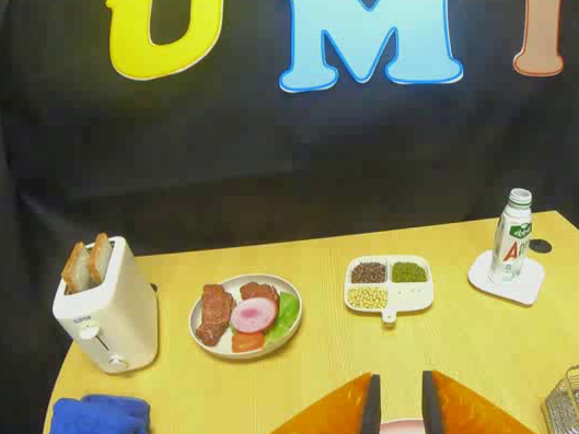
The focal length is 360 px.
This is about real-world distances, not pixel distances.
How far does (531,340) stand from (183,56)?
852 millimetres

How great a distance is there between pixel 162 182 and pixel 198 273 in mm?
239

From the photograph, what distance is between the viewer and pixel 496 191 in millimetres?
757

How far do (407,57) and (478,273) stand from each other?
50.2 cm

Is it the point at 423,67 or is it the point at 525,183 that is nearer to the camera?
the point at 423,67

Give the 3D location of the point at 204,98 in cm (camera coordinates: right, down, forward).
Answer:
(-18.5, -26.4, 67.4)

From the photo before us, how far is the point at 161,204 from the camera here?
79.5 centimetres

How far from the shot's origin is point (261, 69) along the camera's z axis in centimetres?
63.9

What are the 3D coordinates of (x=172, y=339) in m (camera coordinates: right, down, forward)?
(-0.217, 0.230, 0.569)

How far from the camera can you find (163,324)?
24.02 inches

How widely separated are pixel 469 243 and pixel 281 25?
655mm

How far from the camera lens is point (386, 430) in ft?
1.08

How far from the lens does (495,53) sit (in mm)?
578

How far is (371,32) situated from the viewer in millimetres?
581

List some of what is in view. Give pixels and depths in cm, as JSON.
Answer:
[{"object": "white toaster", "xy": [105, 309], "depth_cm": 43.7}, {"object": "white coaster", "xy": [507, 282], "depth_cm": 55.5}, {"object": "small white tray", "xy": [388, 285], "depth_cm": 60.1}, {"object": "yellow table", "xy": [463, 353], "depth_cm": 43.9}, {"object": "bottle", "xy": [511, 235], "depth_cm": 51.2}]

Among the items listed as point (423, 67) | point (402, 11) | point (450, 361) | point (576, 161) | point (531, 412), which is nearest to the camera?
point (531, 412)

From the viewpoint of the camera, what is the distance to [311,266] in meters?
0.72

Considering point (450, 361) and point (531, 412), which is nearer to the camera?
point (531, 412)
